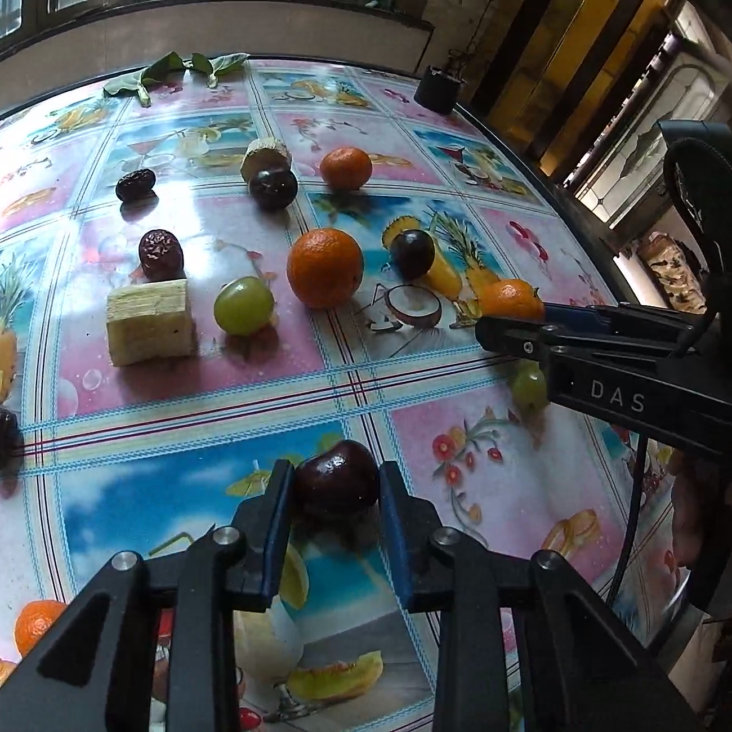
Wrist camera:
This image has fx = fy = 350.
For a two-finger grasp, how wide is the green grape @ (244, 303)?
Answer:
0.026 m.
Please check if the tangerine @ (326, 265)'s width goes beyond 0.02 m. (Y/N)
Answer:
Y.
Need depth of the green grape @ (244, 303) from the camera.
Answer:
0.136 m.
